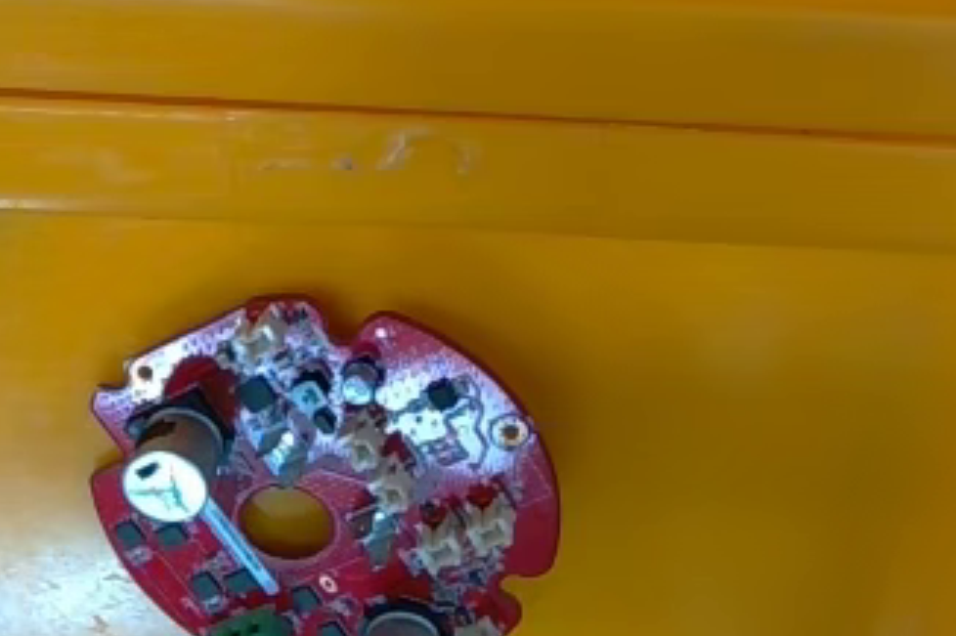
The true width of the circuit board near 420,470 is 8.3 cm.
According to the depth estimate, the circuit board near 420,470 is 21.8 cm from the camera.
